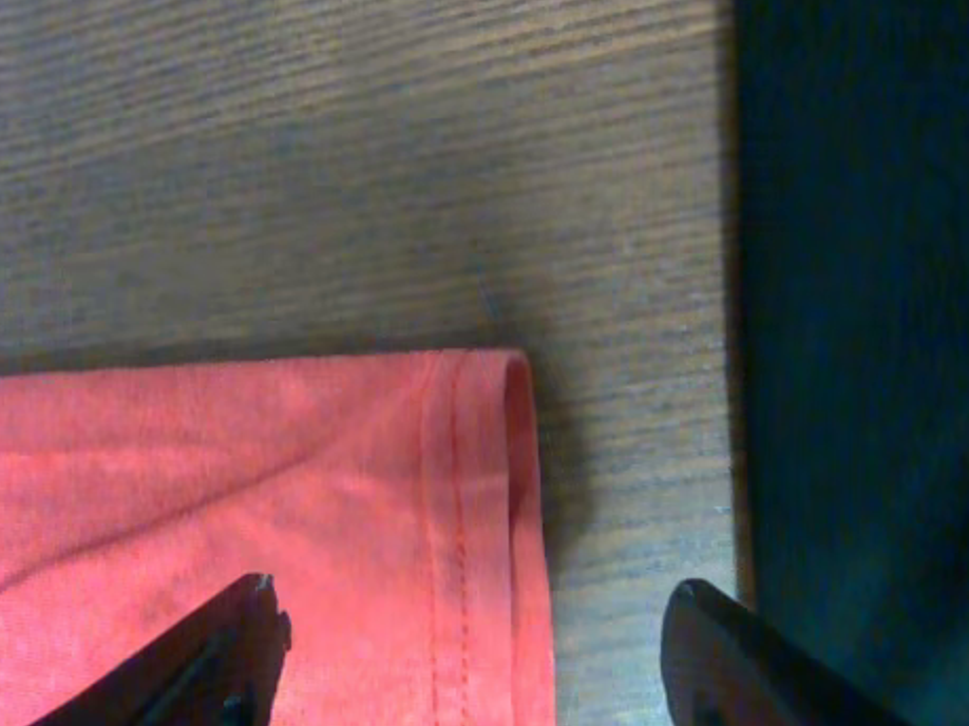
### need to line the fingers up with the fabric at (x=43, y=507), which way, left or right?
left

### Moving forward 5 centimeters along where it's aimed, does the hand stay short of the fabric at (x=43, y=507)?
no

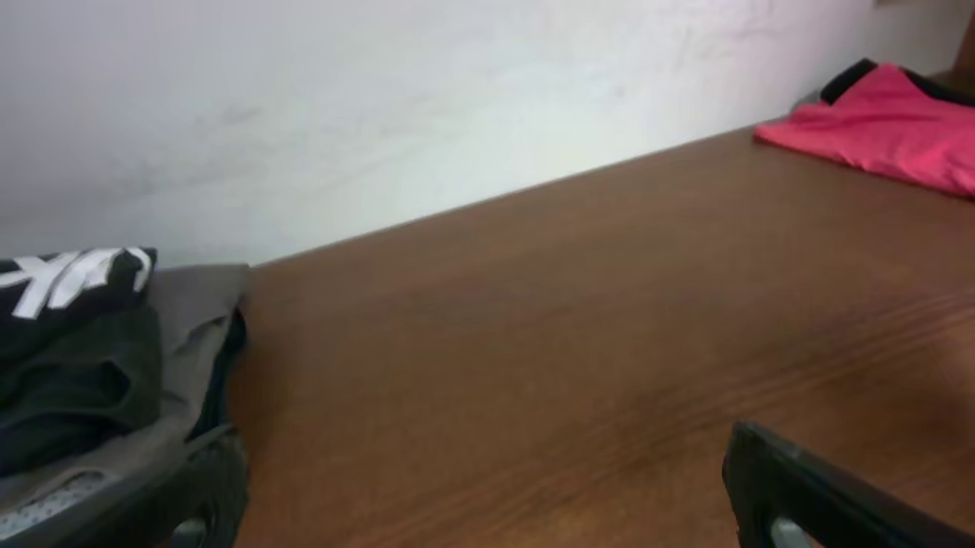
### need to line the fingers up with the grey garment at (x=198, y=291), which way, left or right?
left

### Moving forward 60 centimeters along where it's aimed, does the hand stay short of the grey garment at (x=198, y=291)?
no

